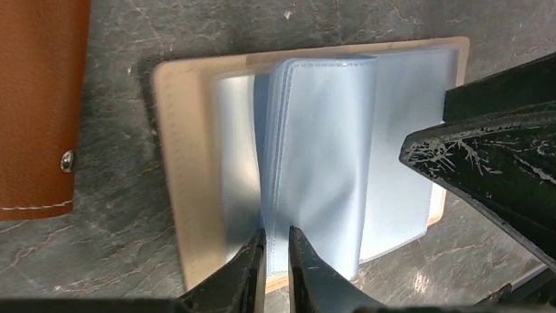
Question: The beige card holder near (182,83) is the target. Which way does the brown wallet near (36,12) have to move in the image to reach it, right or left?
A) right B) left
Answer: A)

Question: If the gripper were moved 5cm forward, would its fingertips stop short of the beige card holder near (182,83)?
A) No B) Yes
Answer: A)

